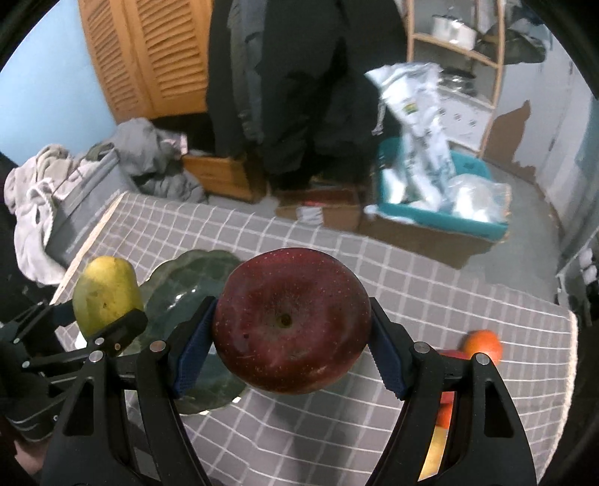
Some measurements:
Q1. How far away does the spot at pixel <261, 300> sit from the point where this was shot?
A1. Roughly 0.088 m.

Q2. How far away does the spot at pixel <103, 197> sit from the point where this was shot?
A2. Roughly 0.463 m.

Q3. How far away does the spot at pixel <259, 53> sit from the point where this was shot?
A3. Roughly 0.380 m.

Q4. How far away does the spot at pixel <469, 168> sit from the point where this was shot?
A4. Roughly 0.520 m.

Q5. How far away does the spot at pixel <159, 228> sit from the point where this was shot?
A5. Roughly 0.435 m.

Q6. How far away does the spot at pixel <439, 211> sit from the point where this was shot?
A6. Roughly 0.454 m.

